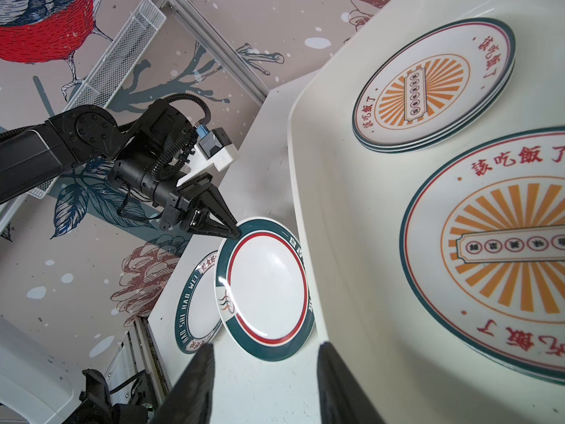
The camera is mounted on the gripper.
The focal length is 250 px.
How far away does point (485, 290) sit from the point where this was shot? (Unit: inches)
8.4 in
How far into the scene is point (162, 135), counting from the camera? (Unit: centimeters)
34.4 cm
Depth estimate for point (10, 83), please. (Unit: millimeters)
479 mm
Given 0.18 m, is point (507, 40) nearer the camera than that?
no
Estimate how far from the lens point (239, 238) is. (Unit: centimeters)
38.0 cm
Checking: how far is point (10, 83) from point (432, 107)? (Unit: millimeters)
770 mm
